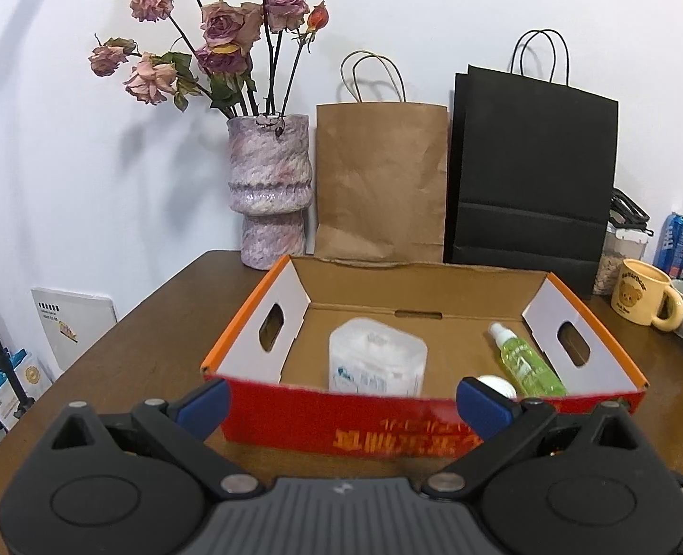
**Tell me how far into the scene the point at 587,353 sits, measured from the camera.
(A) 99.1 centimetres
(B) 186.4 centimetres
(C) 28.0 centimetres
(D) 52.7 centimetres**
(C) 28.0 centimetres

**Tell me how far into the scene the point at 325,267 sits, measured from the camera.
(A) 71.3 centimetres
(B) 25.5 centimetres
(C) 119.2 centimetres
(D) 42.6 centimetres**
(D) 42.6 centimetres

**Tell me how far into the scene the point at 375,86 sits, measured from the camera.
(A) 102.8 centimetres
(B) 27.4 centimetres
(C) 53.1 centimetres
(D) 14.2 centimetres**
(C) 53.1 centimetres

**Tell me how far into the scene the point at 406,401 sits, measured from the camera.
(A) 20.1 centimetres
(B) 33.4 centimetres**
(A) 20.1 centimetres

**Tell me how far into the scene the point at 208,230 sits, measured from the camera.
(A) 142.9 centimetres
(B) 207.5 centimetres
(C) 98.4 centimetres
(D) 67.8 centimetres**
(D) 67.8 centimetres

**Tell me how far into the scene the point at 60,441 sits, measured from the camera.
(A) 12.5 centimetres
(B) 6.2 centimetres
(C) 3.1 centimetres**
(B) 6.2 centimetres

